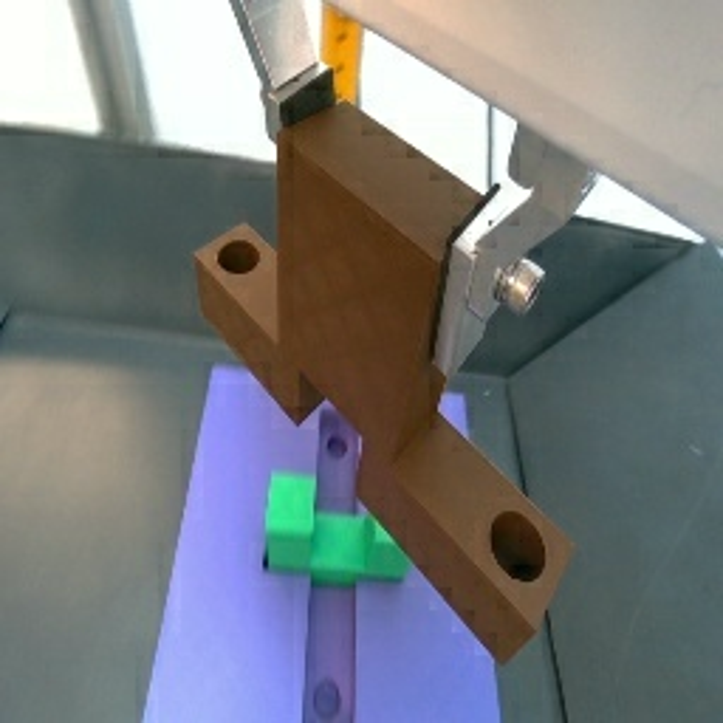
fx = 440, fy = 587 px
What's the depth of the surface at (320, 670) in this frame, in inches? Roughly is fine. About 12 inches.
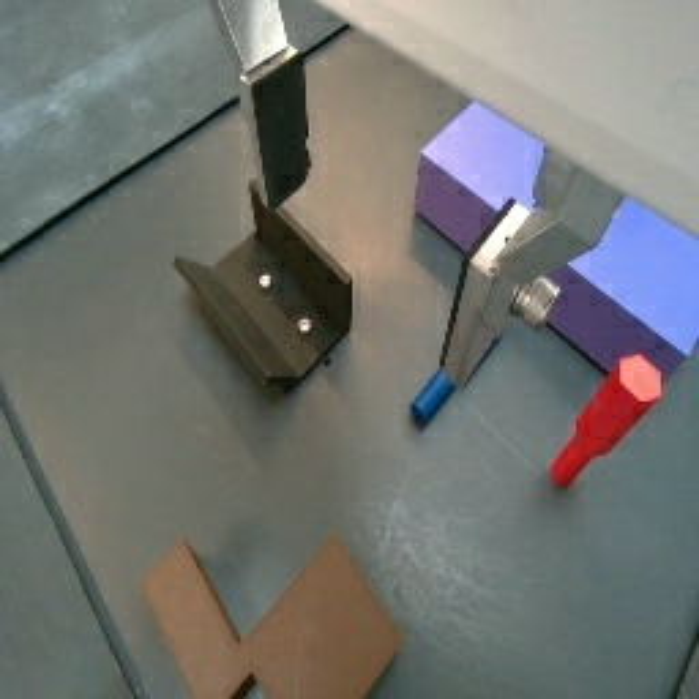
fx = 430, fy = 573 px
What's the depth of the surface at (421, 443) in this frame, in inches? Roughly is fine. About 12 inches.
